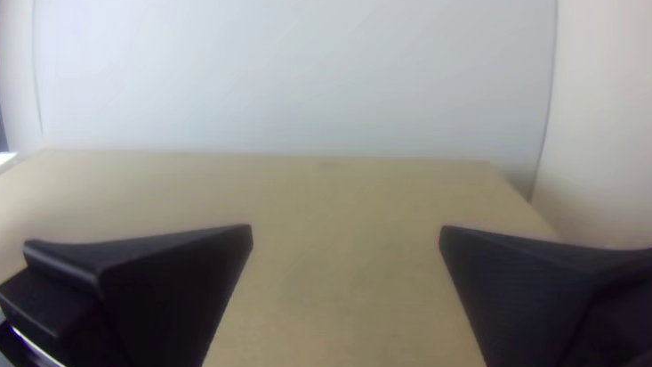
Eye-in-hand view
distance camera to the point at <159, 51> = 67.9 centimetres
lens-to-point at <430, 249> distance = 31.2 centimetres
distance from the point at <187, 316> to the point at <116, 163> = 63.2 centimetres
range to the point at <255, 9> = 62.4 centimetres
